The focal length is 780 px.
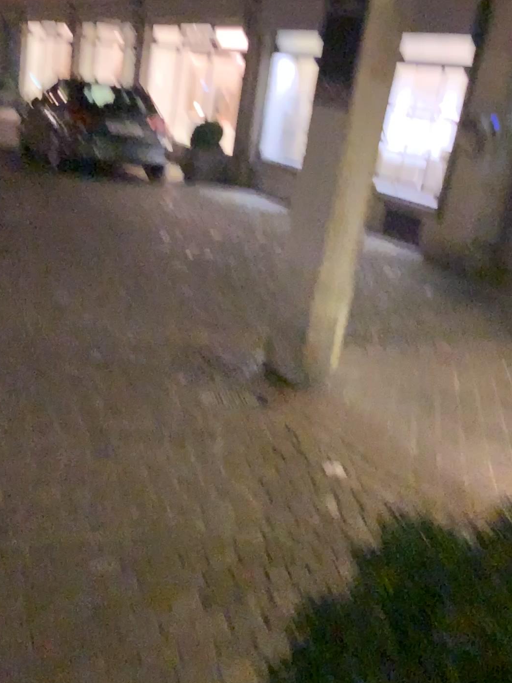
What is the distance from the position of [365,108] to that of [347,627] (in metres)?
3.09

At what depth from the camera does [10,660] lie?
1.85 meters

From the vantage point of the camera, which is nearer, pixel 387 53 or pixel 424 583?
pixel 424 583

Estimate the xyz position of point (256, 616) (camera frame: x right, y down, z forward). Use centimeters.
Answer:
(0, 76, 212)

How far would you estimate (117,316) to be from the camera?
15.5 ft

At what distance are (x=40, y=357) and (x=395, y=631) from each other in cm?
332

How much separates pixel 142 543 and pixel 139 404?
111 centimetres

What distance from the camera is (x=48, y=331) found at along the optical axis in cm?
431

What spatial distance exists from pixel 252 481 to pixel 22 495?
823mm

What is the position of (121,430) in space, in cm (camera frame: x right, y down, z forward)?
(-55, 36, 317)

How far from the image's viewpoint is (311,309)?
3882 millimetres

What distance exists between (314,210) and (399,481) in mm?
1435

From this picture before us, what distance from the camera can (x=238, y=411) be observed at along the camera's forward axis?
353cm

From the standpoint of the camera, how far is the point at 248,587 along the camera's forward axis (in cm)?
225

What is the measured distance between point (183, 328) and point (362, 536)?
2357 mm

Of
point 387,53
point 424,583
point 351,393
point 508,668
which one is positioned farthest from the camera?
point 351,393

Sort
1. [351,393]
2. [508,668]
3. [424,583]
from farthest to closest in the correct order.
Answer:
[351,393] → [424,583] → [508,668]

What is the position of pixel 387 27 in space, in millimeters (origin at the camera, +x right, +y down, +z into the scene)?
(590, -1399, 3526)

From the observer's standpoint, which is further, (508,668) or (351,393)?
(351,393)

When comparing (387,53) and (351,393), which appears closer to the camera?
(387,53)

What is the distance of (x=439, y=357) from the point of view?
190 inches

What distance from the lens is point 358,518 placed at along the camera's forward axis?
274 cm

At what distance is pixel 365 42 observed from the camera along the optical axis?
3558 mm
